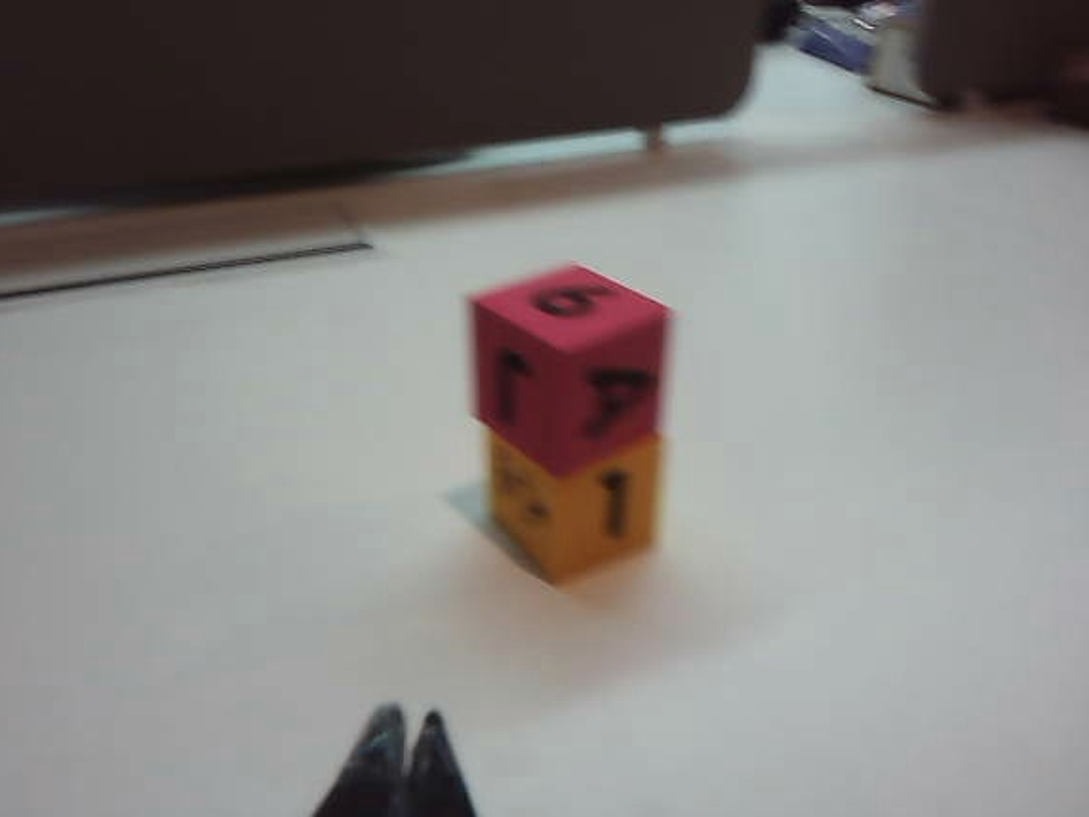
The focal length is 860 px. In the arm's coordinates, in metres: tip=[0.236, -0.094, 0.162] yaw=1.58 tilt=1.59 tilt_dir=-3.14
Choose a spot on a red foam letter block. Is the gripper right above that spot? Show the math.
Red foam letter block: pixel (566, 353)
Spot straight below the gripper: below the image
Error right in the image ~ 0.030 m
Error up in the image ~ 0.182 m
Image right, in the arm's axes = (cos(yaw), sin(yaw)) = (cos(1.58), sin(1.58)) = (-0.009, 1.000)
Image up, in the arm's axes = (-sin(yaw), cos(yaw)) = (-1.000, -0.009)
Move = error right * image right + error up * image up = 0.030 * (-0.009, 1.000) + 0.182 * (-1.000, -0.009) = (-0.182, 0.028) m
Target = tip + move = (0.236, -0.094) + (-0.182, 0.028) = (0.054, -0.066) m
Distance to move = sqrt((-0.182)**2 + 0.028**2) = 0.184 m
Lined up (within 0.02 m)? 0.184 >= 0.02, so no
